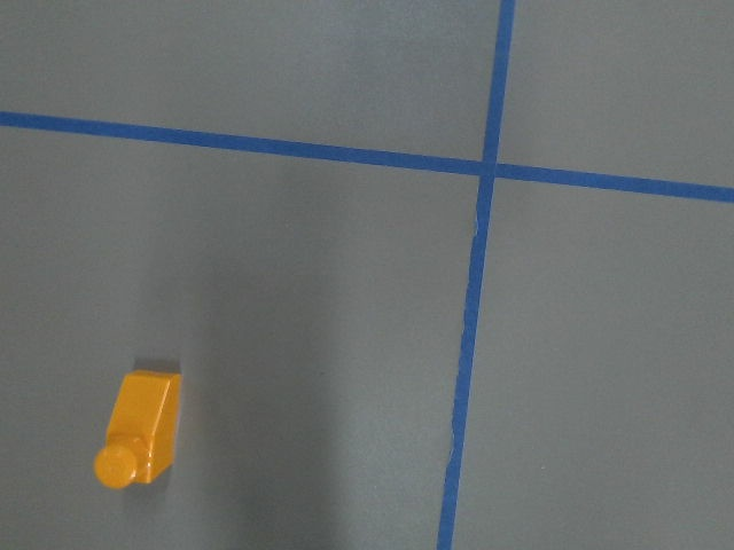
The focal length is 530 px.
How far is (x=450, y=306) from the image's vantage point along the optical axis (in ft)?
1.207

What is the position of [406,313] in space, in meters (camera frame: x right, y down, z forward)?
(0.026, 0.028, 0.368)

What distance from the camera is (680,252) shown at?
36.6 centimetres

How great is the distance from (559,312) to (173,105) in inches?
11.94

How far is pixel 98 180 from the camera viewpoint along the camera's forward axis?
1.213ft

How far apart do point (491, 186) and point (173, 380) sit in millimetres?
255

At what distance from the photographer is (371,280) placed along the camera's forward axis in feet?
1.209

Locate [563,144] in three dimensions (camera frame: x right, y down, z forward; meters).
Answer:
(0.135, -0.089, 0.366)

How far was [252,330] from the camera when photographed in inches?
14.54

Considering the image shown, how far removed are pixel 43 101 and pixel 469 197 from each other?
0.305m

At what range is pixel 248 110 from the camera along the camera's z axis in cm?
36.8

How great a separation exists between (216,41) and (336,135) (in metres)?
0.106

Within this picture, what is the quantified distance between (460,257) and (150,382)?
225 millimetres

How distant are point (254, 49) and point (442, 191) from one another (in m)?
0.164

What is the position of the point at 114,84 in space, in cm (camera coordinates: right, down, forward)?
(-17.7, -13.2, 36.9)

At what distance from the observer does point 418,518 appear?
0.369m

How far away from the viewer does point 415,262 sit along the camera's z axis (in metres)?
0.368

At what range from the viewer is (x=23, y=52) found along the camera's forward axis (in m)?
0.370
